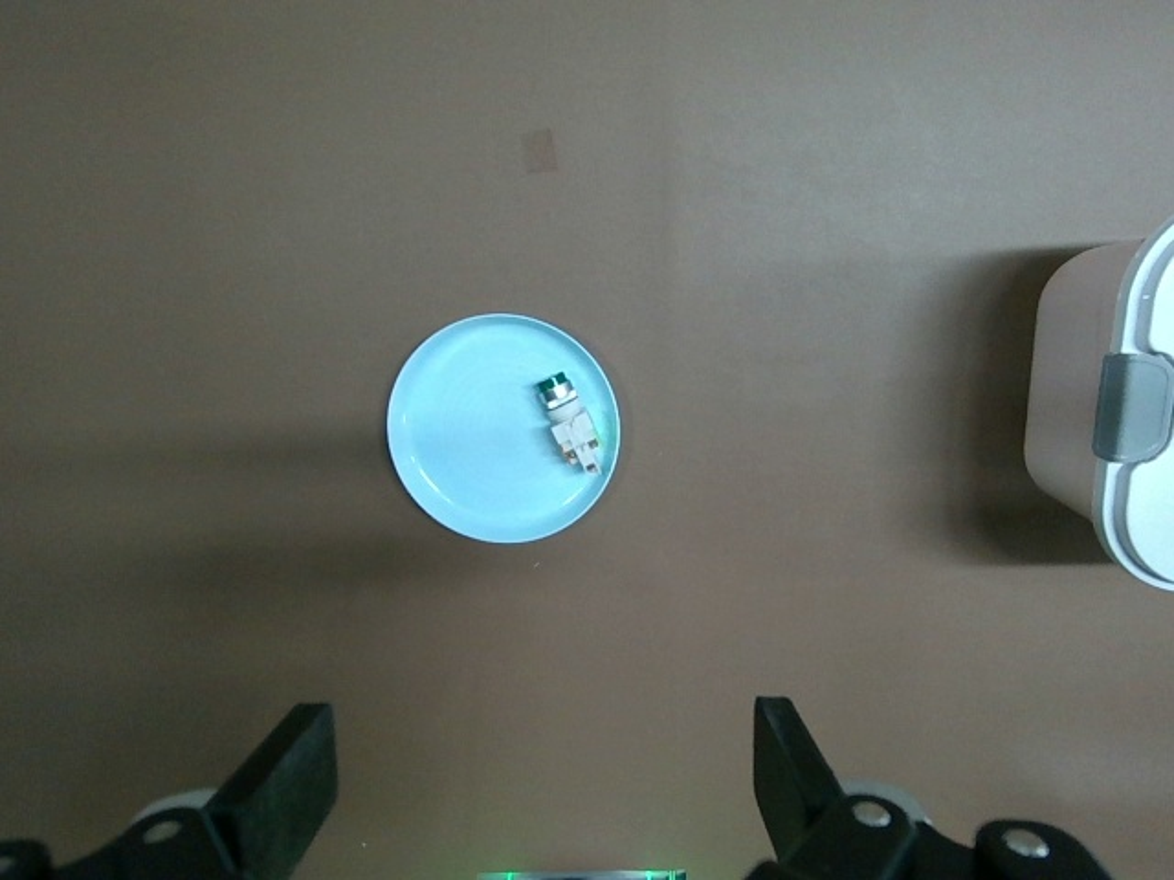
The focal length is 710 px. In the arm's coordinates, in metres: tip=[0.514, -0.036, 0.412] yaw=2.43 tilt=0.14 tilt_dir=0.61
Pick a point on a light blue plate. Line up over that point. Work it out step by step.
Light blue plate: pixel (474, 450)
Where the gripper would land: (597, 413)
Error right in the picture: about -0.101 m
Error up in the picture: about -0.029 m
Picture right, in the arm's axes = (cos(yaw), sin(yaw)) = (cos(2.43), sin(2.43)) = (-0.757, 0.653)
Picture up, in the arm's axes = (-sin(yaw), cos(yaw)) = (-0.653, -0.757)
Move = error right * picture right + error up * picture up = -0.101 * (-0.757, 0.653) + (-0.029) * (-0.653, -0.757) = (0.095, -0.044) m
New position = tip + move = (0.514, -0.036) + (0.095, -0.044) = (0.609, -0.080) m
Distance to move = sqrt(0.095^2 + (-0.044)^2) = 0.105 m
Lined up already (within 0.02 m)? 0.105 >= 0.02, so no
